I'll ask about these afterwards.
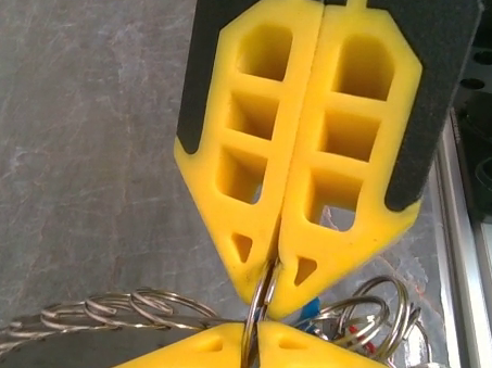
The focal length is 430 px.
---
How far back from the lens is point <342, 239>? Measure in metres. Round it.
Approx. 0.08 m
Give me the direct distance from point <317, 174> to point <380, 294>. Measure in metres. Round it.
Approx. 0.22 m
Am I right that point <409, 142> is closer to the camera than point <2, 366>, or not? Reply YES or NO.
YES
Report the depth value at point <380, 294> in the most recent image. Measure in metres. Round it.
Approx. 0.28 m
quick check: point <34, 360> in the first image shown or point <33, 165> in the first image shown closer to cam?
Point <34, 360> in the first image shown
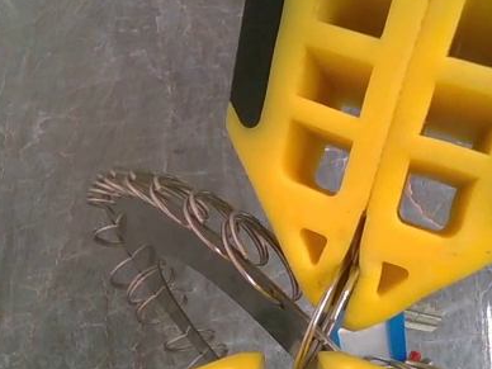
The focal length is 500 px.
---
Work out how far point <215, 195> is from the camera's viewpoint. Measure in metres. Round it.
Approx. 0.31 m
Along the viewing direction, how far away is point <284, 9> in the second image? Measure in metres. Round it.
Approx. 0.08 m
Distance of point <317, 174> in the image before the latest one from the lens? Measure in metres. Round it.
Approx. 0.09 m
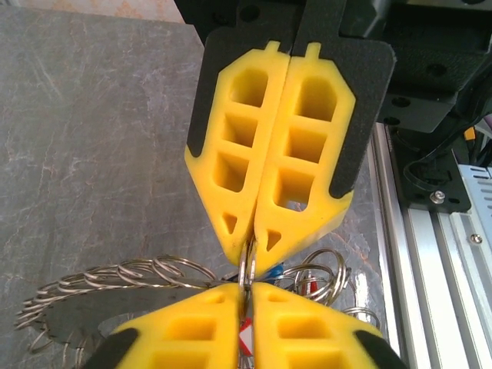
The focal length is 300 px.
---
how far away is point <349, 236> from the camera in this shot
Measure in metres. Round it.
Approx. 0.29 m
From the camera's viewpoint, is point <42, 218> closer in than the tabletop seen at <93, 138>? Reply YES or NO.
YES
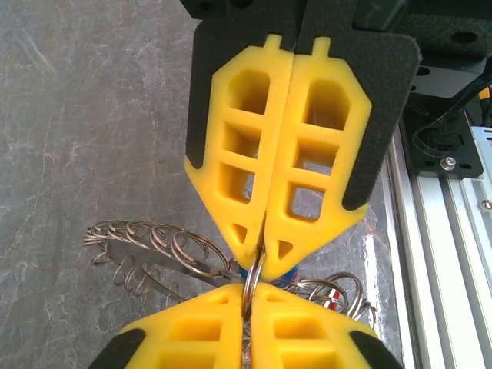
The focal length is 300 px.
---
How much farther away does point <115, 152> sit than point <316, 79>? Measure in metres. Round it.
Approx. 0.26 m
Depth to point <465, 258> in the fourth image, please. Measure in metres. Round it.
Approx. 0.26 m
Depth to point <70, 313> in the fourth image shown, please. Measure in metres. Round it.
Approx. 0.25 m
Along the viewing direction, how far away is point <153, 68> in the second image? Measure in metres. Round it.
Approx. 0.38 m
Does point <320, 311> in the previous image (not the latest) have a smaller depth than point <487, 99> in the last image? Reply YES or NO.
YES
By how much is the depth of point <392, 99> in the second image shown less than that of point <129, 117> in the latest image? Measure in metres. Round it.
0.28 m
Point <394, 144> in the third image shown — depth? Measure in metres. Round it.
Approx. 0.36 m
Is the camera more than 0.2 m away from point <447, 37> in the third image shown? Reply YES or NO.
NO
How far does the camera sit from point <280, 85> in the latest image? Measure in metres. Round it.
Approx. 0.07 m
